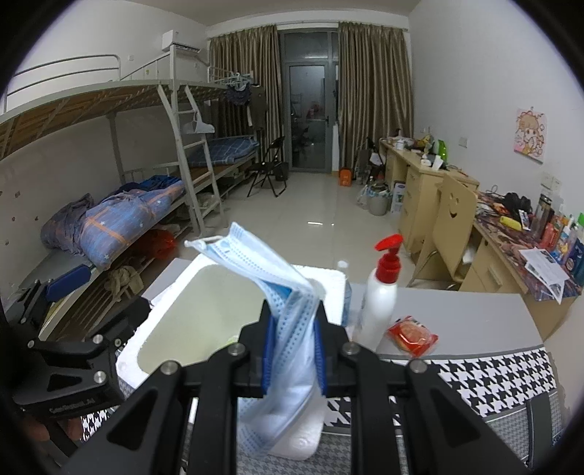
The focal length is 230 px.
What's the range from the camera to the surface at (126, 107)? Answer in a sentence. The camera is separated from the surface at (126, 107) by 151 cm.
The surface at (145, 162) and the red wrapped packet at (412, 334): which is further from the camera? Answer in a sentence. Between the surface at (145, 162) and the red wrapped packet at (412, 334), the object deeper in the scene is the surface at (145, 162).
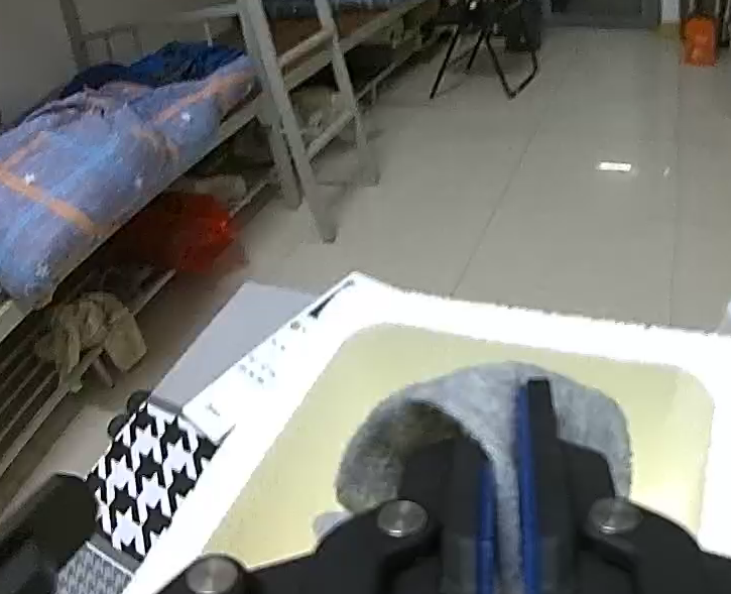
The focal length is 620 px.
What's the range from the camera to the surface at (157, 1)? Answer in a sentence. The camera is separated from the surface at (157, 1) by 255 cm.
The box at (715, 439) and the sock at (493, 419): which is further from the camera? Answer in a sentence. Between the box at (715, 439) and the sock at (493, 419), the object deeper in the scene is the box.
